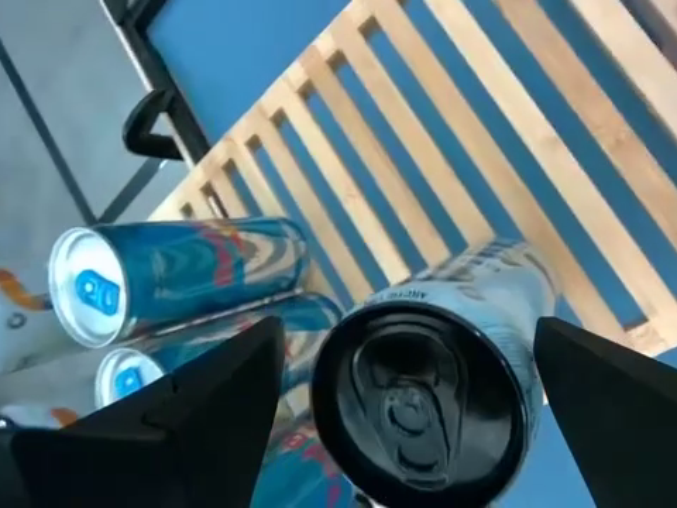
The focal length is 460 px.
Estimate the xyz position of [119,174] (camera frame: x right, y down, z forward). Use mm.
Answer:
(-867, -316, 1869)

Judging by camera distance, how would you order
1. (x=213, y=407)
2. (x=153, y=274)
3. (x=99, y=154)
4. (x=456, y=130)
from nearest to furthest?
(x=213, y=407), (x=153, y=274), (x=456, y=130), (x=99, y=154)

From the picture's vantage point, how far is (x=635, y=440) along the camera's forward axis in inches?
2.72

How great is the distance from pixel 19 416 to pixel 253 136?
8.32 inches

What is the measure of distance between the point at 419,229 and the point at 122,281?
157mm

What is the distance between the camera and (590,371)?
3.16 inches

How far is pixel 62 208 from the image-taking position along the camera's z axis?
6.829ft

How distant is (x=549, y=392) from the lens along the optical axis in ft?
0.316

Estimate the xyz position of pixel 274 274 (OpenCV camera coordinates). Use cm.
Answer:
(-3.7, 1.2, 27.0)

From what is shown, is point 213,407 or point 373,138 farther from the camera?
point 373,138

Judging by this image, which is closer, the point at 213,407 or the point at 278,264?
the point at 213,407

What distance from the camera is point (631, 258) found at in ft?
0.662

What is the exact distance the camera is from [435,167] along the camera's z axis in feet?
0.844

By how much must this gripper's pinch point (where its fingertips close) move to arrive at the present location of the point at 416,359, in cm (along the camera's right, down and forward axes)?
(0.1, 0.4, -0.4)

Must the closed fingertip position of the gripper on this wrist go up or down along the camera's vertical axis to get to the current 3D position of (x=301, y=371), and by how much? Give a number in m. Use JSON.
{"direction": "down", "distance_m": 0.047}

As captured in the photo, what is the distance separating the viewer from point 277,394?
10.1 cm

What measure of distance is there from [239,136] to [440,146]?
14.9 cm

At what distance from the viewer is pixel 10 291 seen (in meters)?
0.227

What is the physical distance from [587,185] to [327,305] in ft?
0.535

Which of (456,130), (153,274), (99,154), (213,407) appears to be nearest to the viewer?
(213,407)

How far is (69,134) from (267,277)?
210.9 cm

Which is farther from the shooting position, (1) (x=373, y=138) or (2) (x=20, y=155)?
(2) (x=20, y=155)

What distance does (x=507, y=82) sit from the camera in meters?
0.226

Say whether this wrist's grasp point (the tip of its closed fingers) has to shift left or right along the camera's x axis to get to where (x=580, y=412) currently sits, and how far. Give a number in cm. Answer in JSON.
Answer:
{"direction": "right", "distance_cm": 2.9}

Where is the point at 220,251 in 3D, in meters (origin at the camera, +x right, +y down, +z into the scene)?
(-0.060, -0.001, 0.240)

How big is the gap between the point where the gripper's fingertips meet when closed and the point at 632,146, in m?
0.164

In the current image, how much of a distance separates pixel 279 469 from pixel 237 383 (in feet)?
0.463
